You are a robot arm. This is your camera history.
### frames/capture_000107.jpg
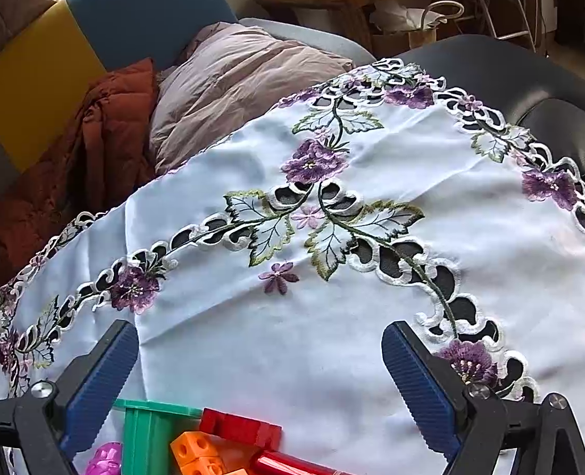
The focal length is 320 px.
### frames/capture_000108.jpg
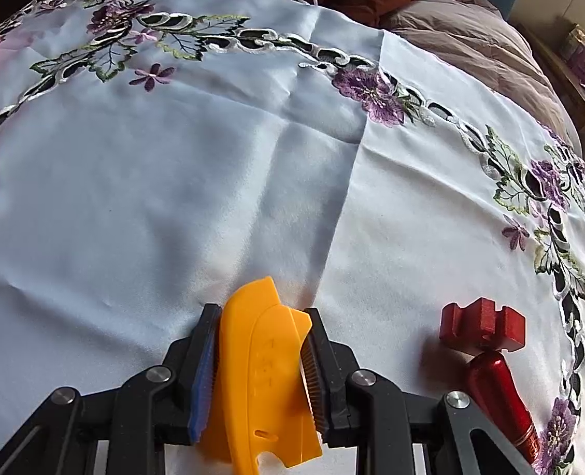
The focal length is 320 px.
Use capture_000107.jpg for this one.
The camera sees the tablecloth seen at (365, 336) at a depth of 193 mm.
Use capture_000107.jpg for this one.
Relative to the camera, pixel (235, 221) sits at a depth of 283 mm.
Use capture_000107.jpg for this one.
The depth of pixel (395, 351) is 104 mm.
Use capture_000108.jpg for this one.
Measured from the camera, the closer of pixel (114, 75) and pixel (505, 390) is pixel (505, 390).
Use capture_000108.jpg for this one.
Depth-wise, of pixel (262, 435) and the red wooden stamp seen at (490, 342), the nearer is pixel (262, 435).
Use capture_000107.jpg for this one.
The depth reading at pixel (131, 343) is 101 mm.
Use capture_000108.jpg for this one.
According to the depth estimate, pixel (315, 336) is 98 mm from the camera.
